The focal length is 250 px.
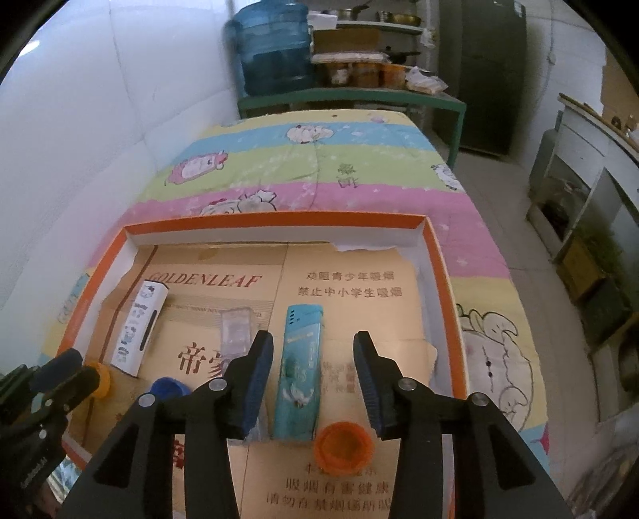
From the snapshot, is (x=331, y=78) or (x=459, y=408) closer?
(x=459, y=408)

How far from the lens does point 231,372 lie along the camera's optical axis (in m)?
0.085

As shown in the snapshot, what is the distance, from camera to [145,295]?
0.160 meters

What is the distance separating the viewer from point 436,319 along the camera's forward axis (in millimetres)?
140

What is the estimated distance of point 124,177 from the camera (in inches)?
11.70

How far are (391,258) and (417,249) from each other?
2.2cm

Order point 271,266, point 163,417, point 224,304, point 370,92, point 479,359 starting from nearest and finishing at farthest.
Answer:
1. point 163,417
2. point 479,359
3. point 224,304
4. point 271,266
5. point 370,92

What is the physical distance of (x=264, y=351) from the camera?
10.5cm

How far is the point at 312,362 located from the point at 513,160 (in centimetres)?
232.1

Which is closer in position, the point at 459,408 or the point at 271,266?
the point at 459,408

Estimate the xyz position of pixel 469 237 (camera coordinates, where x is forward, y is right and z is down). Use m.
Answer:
(0.201, 0.146, -0.034)

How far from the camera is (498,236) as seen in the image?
91.0 centimetres

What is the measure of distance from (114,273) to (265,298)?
0.174 m

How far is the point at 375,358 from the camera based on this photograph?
94 mm

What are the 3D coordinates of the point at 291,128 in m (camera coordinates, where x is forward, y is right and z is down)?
(0.412, -0.046, -0.277)

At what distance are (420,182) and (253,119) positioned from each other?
1.464 ft

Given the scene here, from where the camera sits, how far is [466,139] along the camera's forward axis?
1.392m

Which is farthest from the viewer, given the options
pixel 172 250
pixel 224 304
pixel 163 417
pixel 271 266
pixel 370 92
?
pixel 370 92

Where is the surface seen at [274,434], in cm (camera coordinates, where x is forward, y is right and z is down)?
(10.7, -2.1, 8.3)

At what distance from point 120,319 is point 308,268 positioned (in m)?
0.172

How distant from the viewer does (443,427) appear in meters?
0.062

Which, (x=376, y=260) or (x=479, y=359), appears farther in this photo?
(x=376, y=260)

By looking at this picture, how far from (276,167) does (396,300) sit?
237mm
